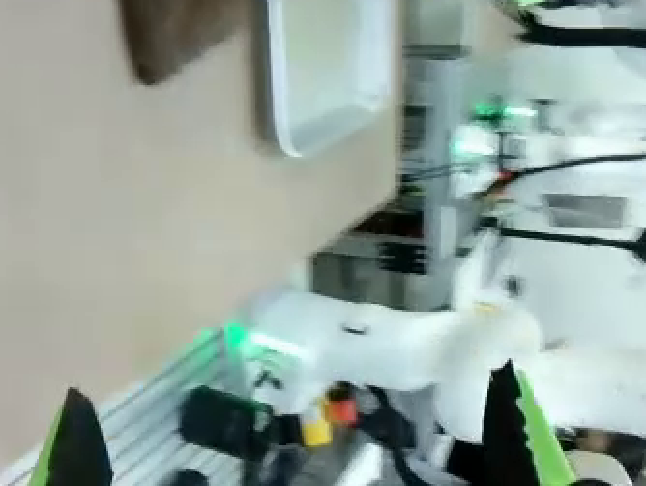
distance camera the spot at pixel <293, 202>
A: 773 mm B: 382 mm C: 1562 mm D: 189 mm
A
Based on this photo, what's the distance between the spot at pixel <78, 151> and the spot at pixel <124, 318>?
A: 143 mm B: 256 mm
A
depth check: the spot at pixel <219, 144> vs the spot at pixel <78, 151>, which is farther
A: the spot at pixel <78, 151> B: the spot at pixel <219, 144>
B
How far away does the spot at pixel <124, 318> sit from the point where this was shot?
A: 253 mm B: 121 mm C: 1097 mm D: 527 mm
D
Depth to the spot at pixel <287, 382>, please.
A: 568 mm B: 1685 mm C: 978 mm D: 329 mm
C
What distance separates the spot at pixel <82, 380> from the camera?
A: 152 mm B: 488 mm C: 272 mm
B
Find the distance between the spot at pixel <233, 43> and the camera.
A: 434 mm B: 611 mm
B
